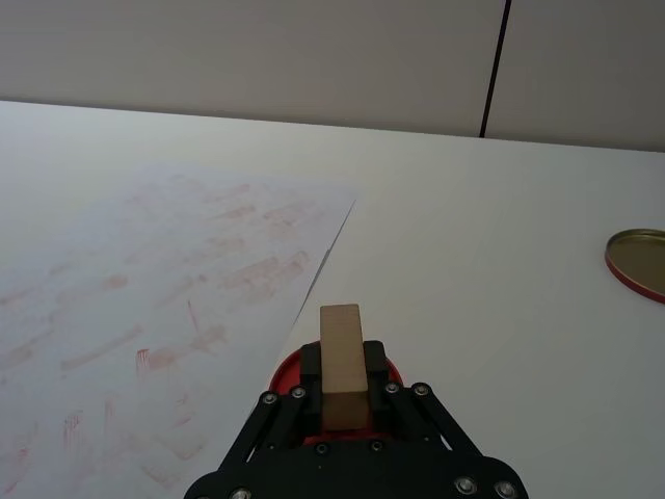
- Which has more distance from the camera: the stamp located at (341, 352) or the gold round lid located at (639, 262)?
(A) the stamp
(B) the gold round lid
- (B)
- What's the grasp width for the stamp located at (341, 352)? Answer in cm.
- 1.8 centimeters
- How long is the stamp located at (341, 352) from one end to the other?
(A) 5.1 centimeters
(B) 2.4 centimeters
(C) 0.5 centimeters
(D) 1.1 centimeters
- (A)
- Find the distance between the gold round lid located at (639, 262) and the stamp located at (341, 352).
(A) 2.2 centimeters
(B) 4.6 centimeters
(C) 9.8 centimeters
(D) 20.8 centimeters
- (D)
